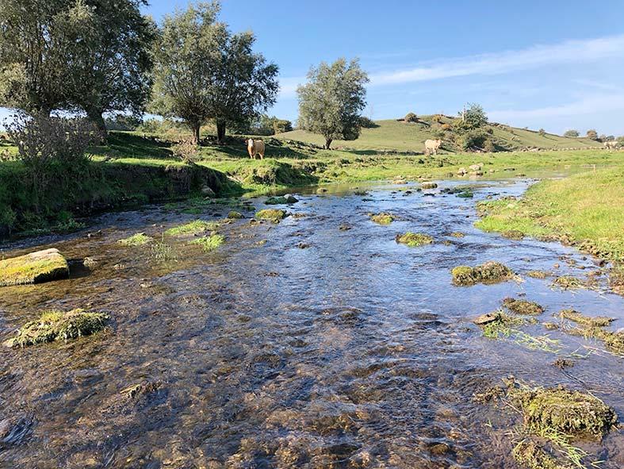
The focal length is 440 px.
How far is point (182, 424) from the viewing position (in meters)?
5.01

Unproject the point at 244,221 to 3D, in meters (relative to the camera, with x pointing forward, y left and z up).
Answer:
(19.59, 3.01, 0.57)

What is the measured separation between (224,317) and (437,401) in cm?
438

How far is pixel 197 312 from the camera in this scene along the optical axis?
8609 millimetres

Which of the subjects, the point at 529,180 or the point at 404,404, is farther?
the point at 529,180

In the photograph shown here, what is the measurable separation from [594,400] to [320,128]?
64286 millimetres

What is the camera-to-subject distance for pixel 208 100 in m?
46.8

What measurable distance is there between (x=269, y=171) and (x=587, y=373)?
32.6 m

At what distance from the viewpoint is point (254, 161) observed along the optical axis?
38.9 metres

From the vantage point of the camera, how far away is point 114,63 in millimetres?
36312

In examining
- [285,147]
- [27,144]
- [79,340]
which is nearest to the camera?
[79,340]

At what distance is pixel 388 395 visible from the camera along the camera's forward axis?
5.54m

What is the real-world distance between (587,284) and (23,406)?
10345mm

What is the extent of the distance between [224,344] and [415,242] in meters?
9.00

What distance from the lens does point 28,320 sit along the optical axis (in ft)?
27.0

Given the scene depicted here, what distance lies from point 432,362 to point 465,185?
33009 millimetres

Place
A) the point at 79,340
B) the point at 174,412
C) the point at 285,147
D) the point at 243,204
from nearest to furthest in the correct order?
the point at 174,412, the point at 79,340, the point at 243,204, the point at 285,147

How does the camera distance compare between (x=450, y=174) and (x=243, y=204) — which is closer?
(x=243, y=204)

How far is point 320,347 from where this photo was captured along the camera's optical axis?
696cm

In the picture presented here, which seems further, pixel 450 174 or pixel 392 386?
pixel 450 174

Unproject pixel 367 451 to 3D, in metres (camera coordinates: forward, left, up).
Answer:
(4.50, -0.57, -2.22)

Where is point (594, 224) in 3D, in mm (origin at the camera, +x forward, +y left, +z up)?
(14148, -9105, 332)

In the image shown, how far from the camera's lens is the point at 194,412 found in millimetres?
5262
